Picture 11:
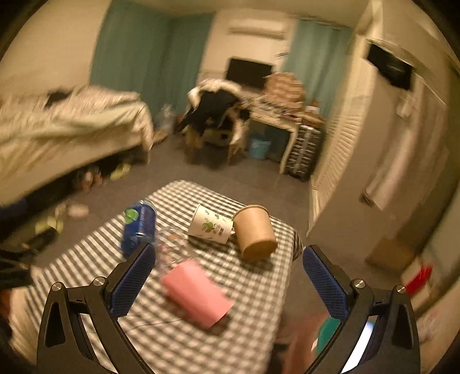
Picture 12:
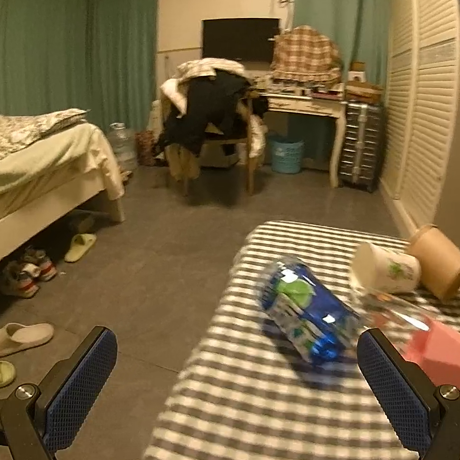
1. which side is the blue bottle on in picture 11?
left
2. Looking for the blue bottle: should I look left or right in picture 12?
right
